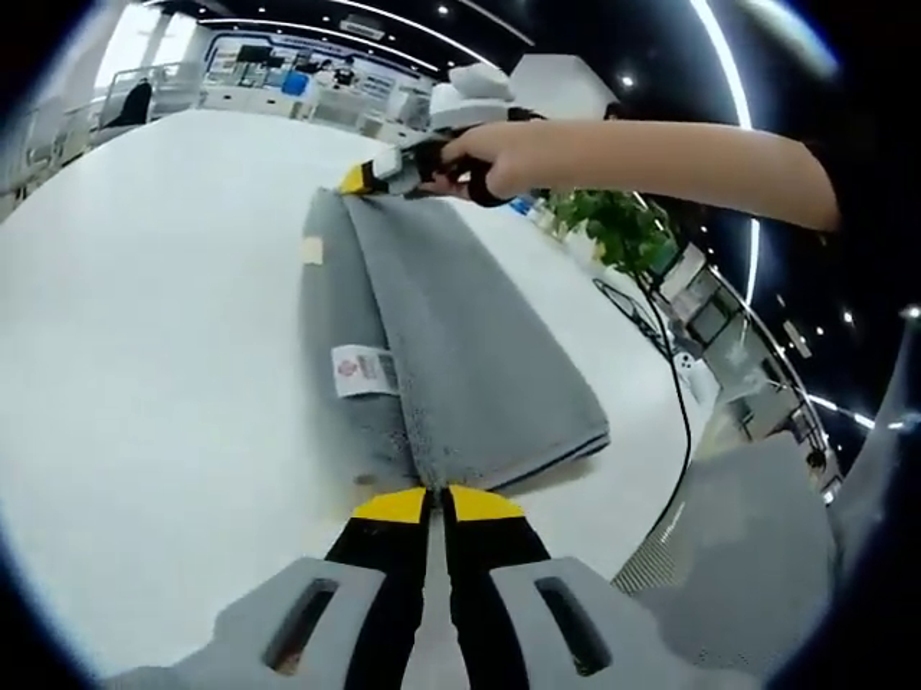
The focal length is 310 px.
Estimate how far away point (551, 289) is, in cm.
44.4
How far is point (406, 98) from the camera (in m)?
2.67
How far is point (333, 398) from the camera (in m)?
0.14
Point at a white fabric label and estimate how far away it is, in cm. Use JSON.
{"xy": [363, 370], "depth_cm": 15.0}
